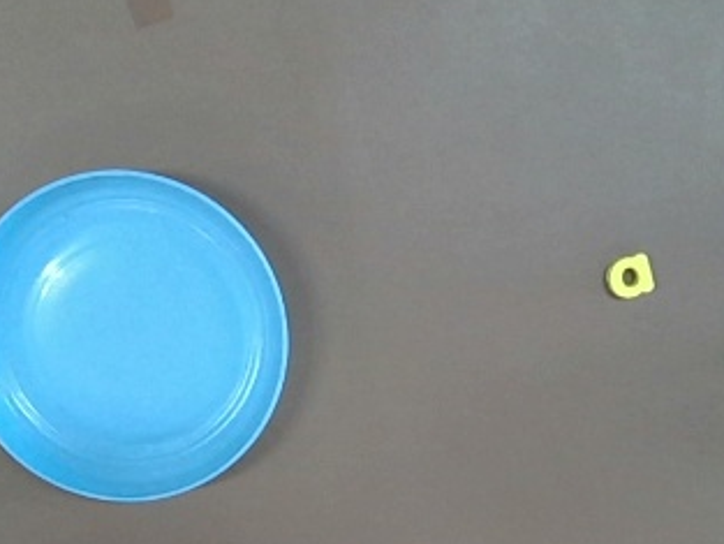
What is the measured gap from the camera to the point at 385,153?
546mm

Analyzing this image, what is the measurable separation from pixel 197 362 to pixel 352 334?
0.316 ft

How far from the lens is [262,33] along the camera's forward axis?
537 mm

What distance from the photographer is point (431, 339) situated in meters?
0.556

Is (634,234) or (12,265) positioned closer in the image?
(12,265)

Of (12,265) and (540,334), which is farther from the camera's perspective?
(540,334)

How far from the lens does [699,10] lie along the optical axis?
55.4 centimetres

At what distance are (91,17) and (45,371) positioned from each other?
21.0 centimetres

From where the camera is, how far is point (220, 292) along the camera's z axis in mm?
538

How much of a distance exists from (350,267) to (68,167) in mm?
179

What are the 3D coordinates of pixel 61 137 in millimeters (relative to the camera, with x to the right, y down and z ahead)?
(-179, -79, 532)

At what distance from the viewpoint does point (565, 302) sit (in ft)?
1.837

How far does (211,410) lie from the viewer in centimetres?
54.1

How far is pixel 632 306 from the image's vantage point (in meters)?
0.563

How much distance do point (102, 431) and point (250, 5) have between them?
0.878 ft

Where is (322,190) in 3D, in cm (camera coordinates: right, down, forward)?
(-2.4, -4.7, 54.5)
